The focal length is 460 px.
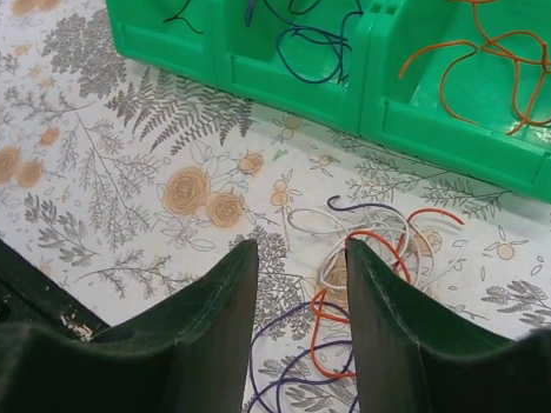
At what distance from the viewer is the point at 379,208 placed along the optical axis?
11.76 inches

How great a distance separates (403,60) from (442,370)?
257mm

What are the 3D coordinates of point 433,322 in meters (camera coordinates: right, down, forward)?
(0.028, 0.021, 0.080)

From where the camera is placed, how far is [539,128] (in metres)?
0.273

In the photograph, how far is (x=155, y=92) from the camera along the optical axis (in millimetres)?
413

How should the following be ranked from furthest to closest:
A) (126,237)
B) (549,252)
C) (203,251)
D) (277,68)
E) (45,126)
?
(45,126) > (126,237) > (203,251) > (277,68) > (549,252)

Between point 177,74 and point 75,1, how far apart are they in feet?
0.638

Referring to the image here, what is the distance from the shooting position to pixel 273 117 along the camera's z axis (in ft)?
1.169

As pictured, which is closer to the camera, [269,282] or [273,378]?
[273,378]

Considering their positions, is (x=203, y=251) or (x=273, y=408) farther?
(x=203, y=251)

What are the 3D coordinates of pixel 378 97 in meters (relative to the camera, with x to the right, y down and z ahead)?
(0.060, -0.064, 0.266)

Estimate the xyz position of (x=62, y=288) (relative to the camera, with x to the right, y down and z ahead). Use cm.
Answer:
(-17.0, 6.6, 38.2)

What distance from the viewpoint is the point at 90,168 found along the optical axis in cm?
41.2

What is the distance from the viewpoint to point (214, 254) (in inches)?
13.22

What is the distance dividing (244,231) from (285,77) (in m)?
0.111

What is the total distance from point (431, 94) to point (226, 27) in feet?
0.483

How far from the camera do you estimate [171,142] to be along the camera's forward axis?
387 mm

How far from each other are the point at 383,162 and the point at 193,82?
0.612 feet

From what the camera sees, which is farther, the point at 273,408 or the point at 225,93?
the point at 225,93

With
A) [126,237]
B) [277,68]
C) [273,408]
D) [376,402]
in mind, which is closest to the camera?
[376,402]

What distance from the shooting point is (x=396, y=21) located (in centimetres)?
24.7

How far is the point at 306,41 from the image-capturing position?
36.0cm

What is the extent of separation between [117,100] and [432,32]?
282mm
